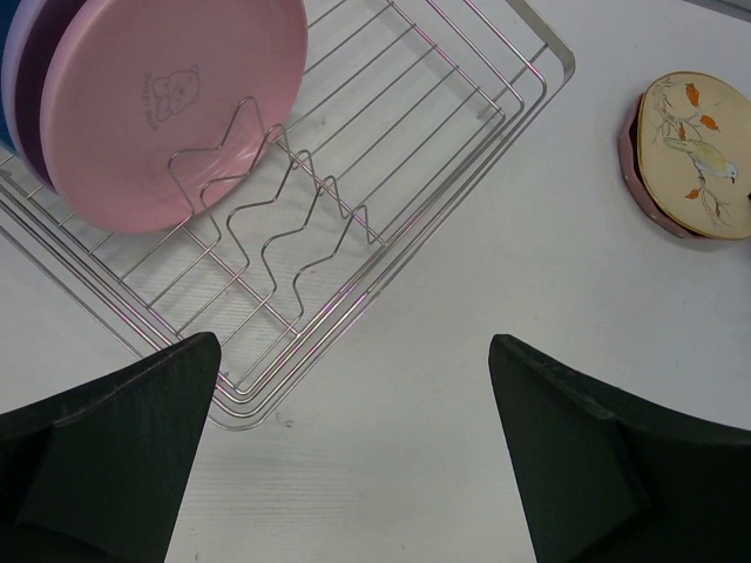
The direction the pink plate located at (149,76) must move sideways to be horizontally centred in the image is right.
compared to the pink plate located at (149,76), the rack located at (403,122) is more to the right in this shot.
the depth move for the pink plate located at (149,76) to reach the rack located at (403,122), relative to the camera, is farther
